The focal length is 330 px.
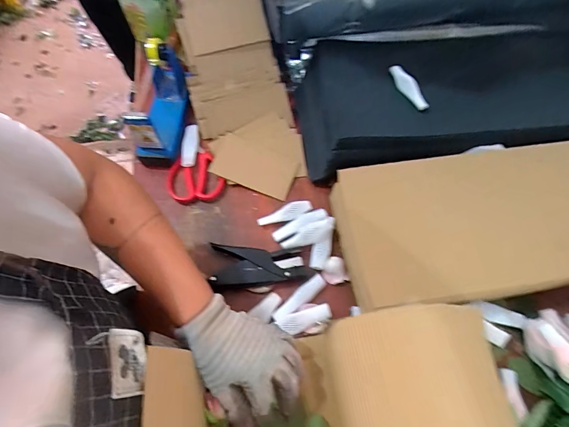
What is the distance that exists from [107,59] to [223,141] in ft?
5.231

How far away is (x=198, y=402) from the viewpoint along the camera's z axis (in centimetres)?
33.2

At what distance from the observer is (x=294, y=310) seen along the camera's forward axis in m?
0.478

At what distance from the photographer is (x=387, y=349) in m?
0.284

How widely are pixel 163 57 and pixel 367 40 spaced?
35.4 centimetres

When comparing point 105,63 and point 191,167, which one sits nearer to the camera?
point 191,167

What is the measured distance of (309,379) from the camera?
0.390m

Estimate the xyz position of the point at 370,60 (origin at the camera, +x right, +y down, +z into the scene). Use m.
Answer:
(0.151, -0.267, 0.574)

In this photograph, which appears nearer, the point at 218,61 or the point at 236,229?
the point at 236,229

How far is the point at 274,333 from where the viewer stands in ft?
1.186

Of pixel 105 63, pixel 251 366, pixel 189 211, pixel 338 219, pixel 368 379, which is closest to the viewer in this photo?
pixel 368 379

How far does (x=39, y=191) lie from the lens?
0.831 ft

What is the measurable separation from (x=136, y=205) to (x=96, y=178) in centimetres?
4.6

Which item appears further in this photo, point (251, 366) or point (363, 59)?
point (363, 59)

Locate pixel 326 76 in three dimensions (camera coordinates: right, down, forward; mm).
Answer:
(77, -252, 603)

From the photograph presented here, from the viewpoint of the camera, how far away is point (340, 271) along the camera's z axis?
1.655ft

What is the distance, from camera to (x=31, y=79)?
178.0 centimetres

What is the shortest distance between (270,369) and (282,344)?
2.9cm

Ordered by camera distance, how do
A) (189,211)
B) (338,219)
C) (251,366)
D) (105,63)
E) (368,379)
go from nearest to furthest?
(368,379), (251,366), (338,219), (189,211), (105,63)

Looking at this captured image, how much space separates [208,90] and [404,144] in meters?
0.352

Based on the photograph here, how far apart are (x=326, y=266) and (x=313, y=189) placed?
14.3 centimetres

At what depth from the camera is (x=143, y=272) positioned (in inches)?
13.29

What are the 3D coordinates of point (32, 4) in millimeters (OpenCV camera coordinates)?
(-1515, -1255, 1974)
